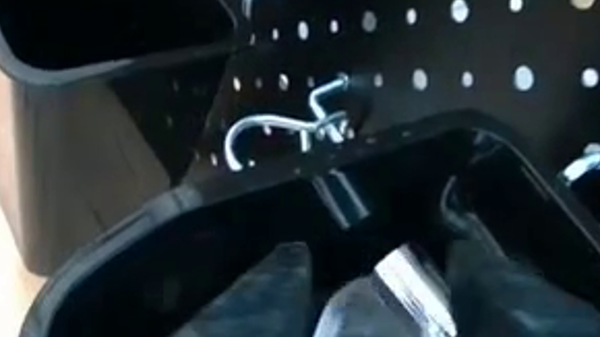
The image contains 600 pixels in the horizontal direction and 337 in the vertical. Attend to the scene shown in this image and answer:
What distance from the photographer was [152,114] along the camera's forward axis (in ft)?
0.76

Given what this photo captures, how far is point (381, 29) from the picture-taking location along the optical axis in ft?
0.65

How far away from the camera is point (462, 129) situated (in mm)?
145

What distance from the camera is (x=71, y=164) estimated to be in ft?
0.77

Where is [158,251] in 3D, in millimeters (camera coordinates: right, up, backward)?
(-24, -14, -115)

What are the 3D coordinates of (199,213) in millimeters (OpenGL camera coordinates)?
(-17, -8, -115)

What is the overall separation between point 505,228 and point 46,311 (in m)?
0.10

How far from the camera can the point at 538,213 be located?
0.14 metres

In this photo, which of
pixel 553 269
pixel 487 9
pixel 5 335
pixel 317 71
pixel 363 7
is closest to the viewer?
pixel 553 269

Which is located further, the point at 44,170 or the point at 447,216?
the point at 44,170

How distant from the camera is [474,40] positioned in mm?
170

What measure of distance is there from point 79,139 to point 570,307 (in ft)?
0.59

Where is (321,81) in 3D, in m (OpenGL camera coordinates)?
(0.008, 0.030, -0.228)

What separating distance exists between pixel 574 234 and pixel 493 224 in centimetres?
1.9

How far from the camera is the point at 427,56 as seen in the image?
0.18 m

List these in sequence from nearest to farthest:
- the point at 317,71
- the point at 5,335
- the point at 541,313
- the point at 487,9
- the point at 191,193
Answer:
the point at 541,313
the point at 191,193
the point at 487,9
the point at 317,71
the point at 5,335

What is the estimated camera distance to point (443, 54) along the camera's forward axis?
7.07 inches

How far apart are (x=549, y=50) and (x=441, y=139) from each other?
35 millimetres

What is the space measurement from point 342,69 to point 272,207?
10.4 cm

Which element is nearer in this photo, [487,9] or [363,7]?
[487,9]

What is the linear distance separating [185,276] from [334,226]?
0.109 feet

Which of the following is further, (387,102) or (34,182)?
(34,182)

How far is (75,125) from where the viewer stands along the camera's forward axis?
0.705 feet
